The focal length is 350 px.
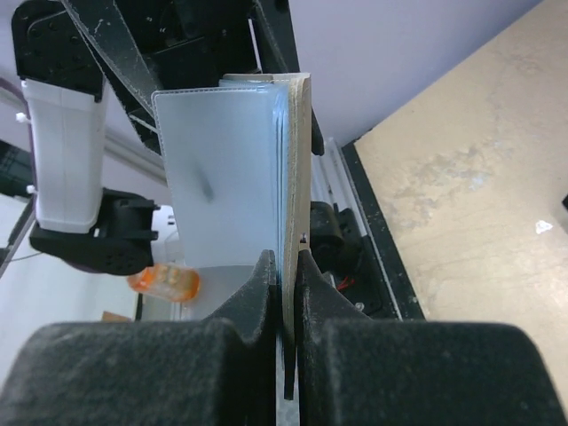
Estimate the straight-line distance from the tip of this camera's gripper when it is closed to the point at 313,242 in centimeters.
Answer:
33.7

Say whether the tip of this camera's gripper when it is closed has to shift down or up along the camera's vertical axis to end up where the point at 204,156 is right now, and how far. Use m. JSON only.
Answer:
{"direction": "up", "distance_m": 0.045}

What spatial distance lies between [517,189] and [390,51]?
0.325 m

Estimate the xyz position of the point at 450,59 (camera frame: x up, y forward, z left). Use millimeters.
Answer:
(289, 628, -292)

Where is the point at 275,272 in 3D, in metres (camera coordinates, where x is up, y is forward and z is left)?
(-0.018, 0.112, 0.005)

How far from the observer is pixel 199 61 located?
20.2 cm

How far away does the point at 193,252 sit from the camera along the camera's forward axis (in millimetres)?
188

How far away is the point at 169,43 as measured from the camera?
0.192m

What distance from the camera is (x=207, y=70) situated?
0.673ft

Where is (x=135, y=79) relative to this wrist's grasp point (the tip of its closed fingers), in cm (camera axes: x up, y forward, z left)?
(8.4, 2.1, 7.5)

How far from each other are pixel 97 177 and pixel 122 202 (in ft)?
0.252

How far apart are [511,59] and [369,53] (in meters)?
0.224

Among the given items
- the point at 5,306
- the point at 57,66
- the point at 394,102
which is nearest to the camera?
the point at 57,66

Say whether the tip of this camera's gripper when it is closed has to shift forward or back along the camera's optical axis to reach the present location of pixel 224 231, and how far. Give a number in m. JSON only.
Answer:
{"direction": "forward", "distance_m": 0.030}

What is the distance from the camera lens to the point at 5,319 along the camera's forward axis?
2.125 metres

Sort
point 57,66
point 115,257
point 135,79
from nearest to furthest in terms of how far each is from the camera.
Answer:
point 135,79 → point 57,66 → point 115,257

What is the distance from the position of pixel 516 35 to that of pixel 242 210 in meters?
0.618

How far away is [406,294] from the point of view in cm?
50.8

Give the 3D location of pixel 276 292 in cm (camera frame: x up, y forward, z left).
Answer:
(-2.1, 9.9, 0.4)

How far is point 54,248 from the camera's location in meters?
0.375

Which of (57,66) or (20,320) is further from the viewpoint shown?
(20,320)

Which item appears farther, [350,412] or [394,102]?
[394,102]

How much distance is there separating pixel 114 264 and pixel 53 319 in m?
2.399

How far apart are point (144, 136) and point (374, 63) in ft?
1.740

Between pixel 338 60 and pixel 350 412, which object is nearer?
pixel 350 412

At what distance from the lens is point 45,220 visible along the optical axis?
35.9cm

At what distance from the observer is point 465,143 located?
0.541 meters
